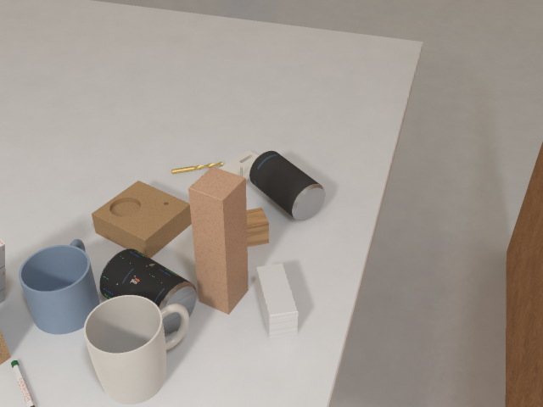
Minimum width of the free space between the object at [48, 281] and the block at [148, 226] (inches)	2.3 in
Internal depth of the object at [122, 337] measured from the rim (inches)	3.6 in
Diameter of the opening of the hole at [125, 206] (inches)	1.8 in
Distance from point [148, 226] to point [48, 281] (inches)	6.1 in
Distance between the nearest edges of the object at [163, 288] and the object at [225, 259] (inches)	0.5 in
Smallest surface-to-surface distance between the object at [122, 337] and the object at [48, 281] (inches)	2.7 in
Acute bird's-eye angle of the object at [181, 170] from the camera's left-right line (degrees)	16°
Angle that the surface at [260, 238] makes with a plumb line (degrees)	0°
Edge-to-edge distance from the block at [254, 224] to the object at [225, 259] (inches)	2.8 in
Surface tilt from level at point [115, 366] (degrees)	89°
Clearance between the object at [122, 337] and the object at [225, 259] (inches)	2.5 in
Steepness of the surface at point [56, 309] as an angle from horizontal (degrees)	90°
